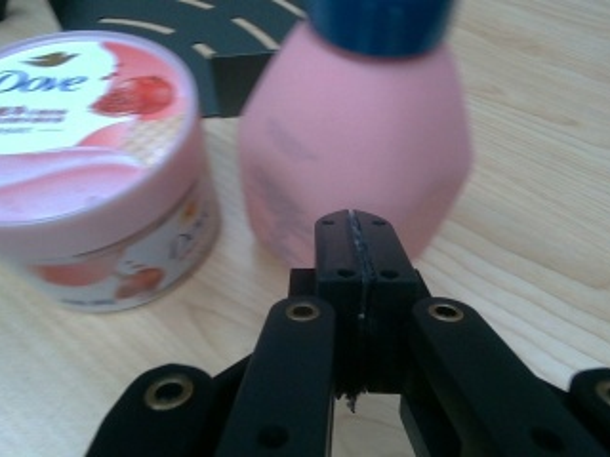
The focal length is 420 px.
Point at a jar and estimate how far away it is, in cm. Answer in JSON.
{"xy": [61, 162], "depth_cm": 12.9}
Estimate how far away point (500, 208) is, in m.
0.214
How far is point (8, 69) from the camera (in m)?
0.151
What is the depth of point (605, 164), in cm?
23.3
